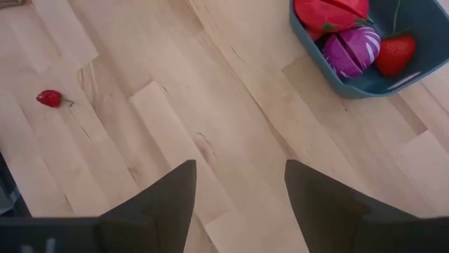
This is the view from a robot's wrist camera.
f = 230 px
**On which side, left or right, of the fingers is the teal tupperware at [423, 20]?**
It's right for the teal tupperware at [423, 20].

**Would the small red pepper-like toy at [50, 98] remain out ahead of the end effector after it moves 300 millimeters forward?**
No.

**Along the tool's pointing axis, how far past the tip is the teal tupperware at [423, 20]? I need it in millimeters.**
About 146 millimeters.

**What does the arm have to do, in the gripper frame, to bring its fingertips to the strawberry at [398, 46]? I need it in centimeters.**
The hand-frame displacement from the fingertips to the strawberry at [398, 46] is 16.6 centimeters to the right, 5.3 centimeters up and 14.7 centimeters forward.

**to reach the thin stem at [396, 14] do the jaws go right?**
Yes.

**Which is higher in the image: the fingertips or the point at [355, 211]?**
In the image, the fingertips appear higher than the point at [355, 211].

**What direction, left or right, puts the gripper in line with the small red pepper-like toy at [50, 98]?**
Left, no doubt.

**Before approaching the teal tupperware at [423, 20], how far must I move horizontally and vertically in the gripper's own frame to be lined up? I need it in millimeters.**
Move 184 millimeters to the right and 77 millimeters up.

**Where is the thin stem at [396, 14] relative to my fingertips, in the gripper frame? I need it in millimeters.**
In the end effector's own frame, reaching the thin stem at [396, 14] takes a move of 173 millimeters to the right, 84 millimeters up and 169 millimeters forward.

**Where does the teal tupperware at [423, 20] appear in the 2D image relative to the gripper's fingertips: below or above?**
The teal tupperware at [423, 20] appears above the gripper's fingertips in the 2D image.

